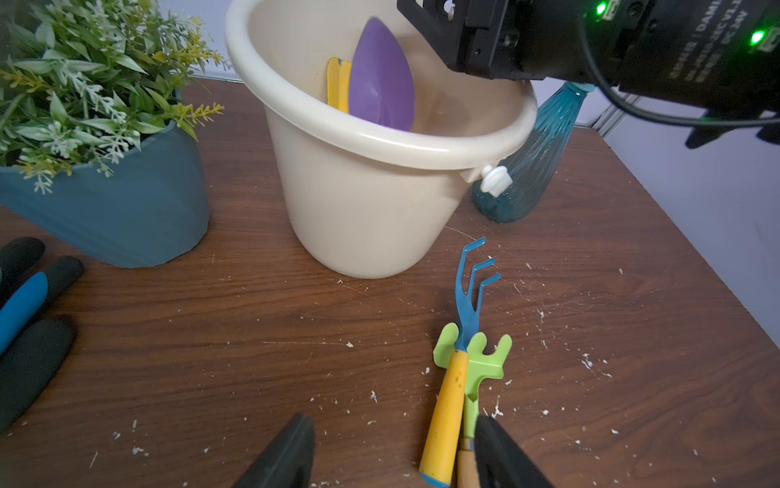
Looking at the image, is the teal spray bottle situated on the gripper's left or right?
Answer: Right
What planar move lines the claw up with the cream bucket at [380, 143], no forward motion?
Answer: Left 0.5 cm, then up 7.5 cm
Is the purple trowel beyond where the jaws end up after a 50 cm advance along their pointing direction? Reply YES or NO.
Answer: NO
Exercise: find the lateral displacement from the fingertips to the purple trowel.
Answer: Left 0.8 cm
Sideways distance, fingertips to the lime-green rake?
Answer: Right 9.5 cm
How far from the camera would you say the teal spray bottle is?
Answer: 33.9 cm
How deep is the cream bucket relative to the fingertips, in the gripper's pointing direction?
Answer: 9.1 cm
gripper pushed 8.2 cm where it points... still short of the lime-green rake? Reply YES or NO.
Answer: YES
